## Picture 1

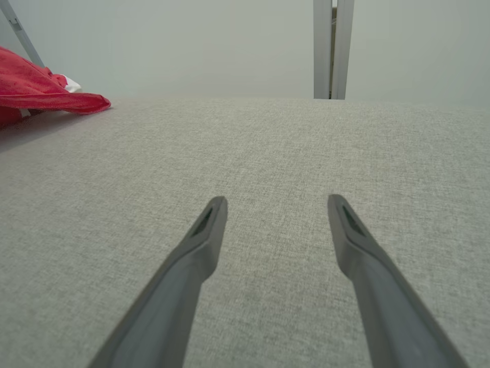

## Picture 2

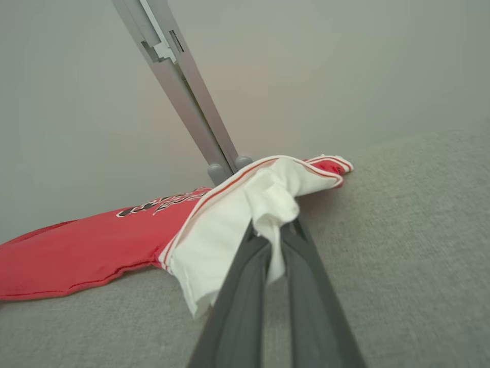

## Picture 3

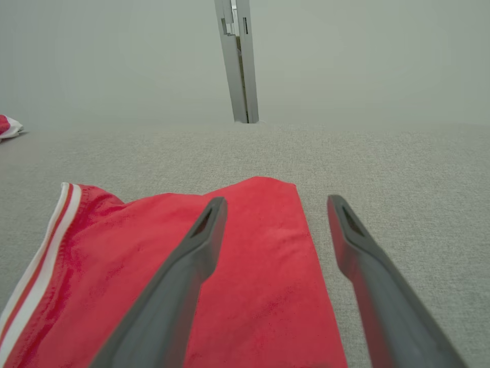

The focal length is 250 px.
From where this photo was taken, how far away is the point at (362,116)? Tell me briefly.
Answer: 67 centimetres, roughly.
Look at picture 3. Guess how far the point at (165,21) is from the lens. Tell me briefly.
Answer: Maybe 63 centimetres.
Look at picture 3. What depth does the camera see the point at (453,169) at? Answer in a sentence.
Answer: It's 28 centimetres away.
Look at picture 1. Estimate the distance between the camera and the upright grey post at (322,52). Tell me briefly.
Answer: 54 centimetres, roughly.
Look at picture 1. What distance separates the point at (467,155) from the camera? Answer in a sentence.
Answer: Its depth is about 17 centimetres.
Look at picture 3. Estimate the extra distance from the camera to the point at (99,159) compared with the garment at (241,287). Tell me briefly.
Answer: 20 centimetres.
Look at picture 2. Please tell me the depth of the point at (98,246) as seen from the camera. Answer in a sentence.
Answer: The point at (98,246) sits about 24 centimetres away.
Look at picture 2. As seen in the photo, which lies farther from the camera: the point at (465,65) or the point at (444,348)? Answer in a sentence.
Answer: The point at (465,65) is farther.
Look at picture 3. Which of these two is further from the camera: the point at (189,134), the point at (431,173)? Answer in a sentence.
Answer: The point at (189,134) is more distant.
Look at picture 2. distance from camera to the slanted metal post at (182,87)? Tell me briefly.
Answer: About 48 centimetres from the camera.
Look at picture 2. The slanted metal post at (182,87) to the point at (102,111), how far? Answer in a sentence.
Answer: The distance is about 17 centimetres.
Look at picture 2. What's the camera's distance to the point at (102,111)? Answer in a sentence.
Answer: It's about 52 centimetres away.
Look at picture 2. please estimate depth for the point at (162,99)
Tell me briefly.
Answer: Roughly 50 centimetres.
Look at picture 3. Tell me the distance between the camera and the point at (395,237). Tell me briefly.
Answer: 21 centimetres.
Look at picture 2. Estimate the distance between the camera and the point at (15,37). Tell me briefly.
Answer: 45 centimetres.
